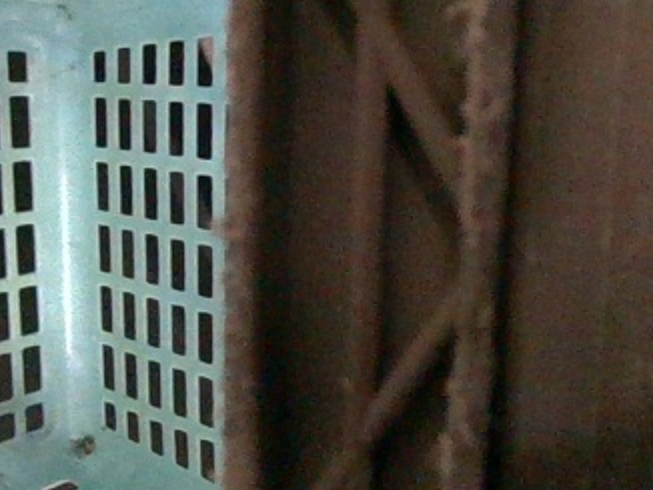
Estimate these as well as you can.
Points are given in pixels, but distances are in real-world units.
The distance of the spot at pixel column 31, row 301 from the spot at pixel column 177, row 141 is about 4.0 inches.
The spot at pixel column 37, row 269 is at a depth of 13.8 inches.
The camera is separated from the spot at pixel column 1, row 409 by 13.7 inches.
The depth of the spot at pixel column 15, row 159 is 13.1 inches.
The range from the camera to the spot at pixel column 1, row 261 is 13.4 inches.
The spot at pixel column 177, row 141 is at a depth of 12.5 inches.
